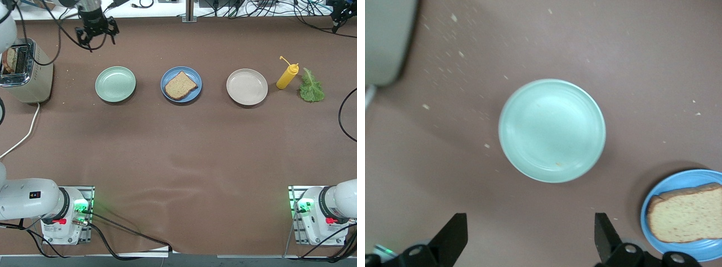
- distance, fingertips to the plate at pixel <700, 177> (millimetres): 385
